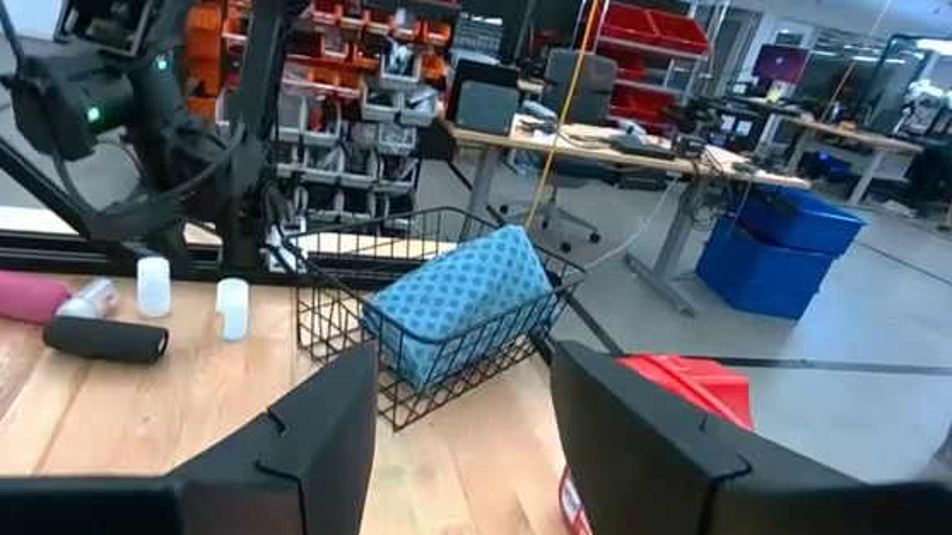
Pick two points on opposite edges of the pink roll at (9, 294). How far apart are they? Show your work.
Real span: about 4.3 cm
Endpoints: (5, 315), (14, 273)
Apparent span = sqrt((14 - 5)^2 + (315 - 273)^2) = 43 px
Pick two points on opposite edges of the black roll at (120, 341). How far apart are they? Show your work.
Real span: about 11.4 cm
Endpoints: (43, 332), (165, 347)
Apparent span = sqrt((165 - 43)^2 + (347 - 332)^2) = 123 px
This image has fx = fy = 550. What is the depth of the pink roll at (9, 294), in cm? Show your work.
Distance from the camera = focal length * real span / apparent span = 550 * 4.3 / 43 = 55.0 cm
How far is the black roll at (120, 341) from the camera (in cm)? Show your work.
Distance from the camera = focal length * real span / apparent span = 550 * 11.4 / 123 = 51.0 cm
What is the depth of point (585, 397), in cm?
8.9
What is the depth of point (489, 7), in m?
4.66
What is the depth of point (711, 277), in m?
3.17
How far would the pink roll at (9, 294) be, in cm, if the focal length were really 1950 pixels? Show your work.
Distance from the camera = focal length * real span / apparent span = 1950 * 4.3 / 43 = 195.0 cm
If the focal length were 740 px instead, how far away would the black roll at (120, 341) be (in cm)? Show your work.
Distance from the camera = focal length * real span / apparent span = 740 * 11.4 / 123 = 68.6 cm
